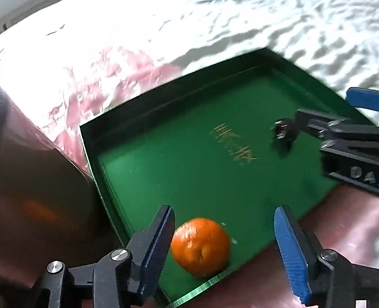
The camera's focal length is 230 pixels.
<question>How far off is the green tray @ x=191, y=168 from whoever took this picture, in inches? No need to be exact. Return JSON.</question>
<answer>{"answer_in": 9}</answer>
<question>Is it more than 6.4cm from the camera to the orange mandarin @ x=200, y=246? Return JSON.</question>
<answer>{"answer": true}</answer>
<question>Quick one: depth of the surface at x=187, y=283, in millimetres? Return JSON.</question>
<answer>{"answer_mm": 171}</answer>
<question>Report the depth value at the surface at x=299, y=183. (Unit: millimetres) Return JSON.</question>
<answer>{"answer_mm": 215}</answer>
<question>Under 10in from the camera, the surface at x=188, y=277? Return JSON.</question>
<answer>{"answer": true}</answer>
